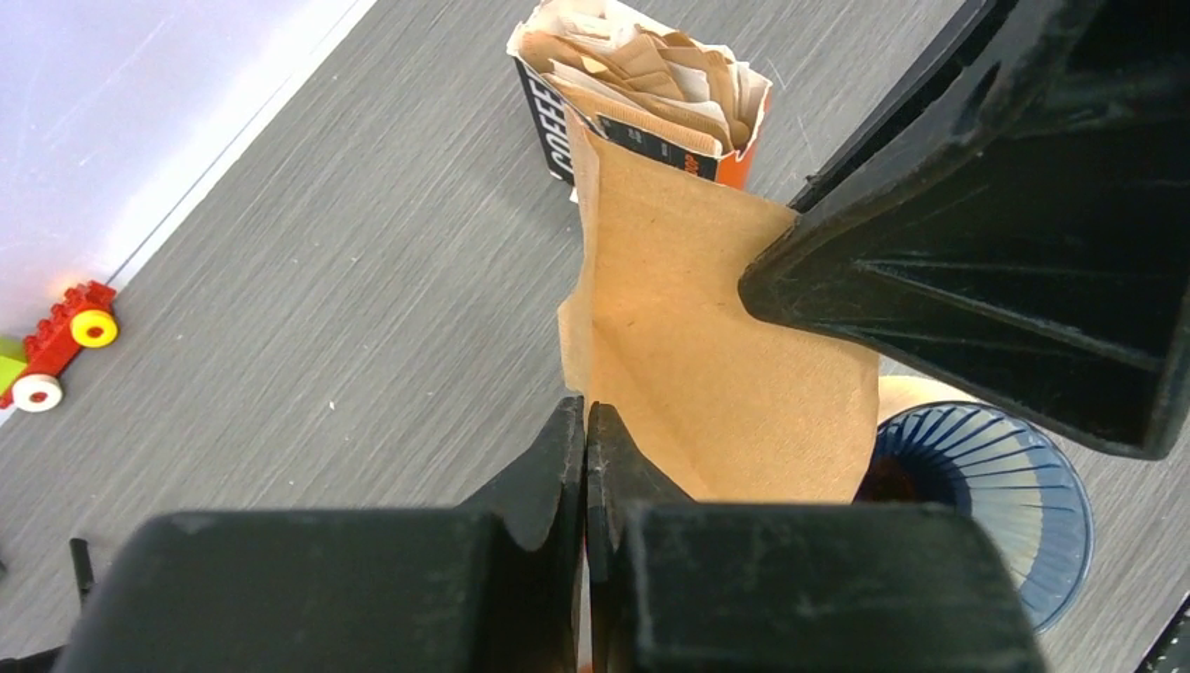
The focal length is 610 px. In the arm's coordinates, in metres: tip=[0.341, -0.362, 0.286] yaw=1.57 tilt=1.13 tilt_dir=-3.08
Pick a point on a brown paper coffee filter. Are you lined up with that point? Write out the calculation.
Brown paper coffee filter: pixel (741, 393)
Spot straight below the gripper: (648, 467)
Error right in the image ≈ 0.039 m
Error up in the image ≈ 0.007 m
Image right, in the arm's axes = (cos(yaw), sin(yaw)) = (cos(1.57), sin(1.57)) = (0.001, 1.000)
Image up, in the arm's axes = (-sin(yaw), cos(yaw)) = (-1.000, 0.001)
Move = error right × image right + error up × image up = 0.039 × (0.001, 1.000) + 0.007 × (-1.000, 0.001) = (-0.007, 0.039) m
Target = tip + move = (0.341, -0.362) + (-0.007, 0.039) = (0.334, -0.323) m
Distance to move = √((-0.007)² + 0.039²) = 0.040 m
Lined up (within 0.02 m)? 0.040 ≥ 0.02, so no
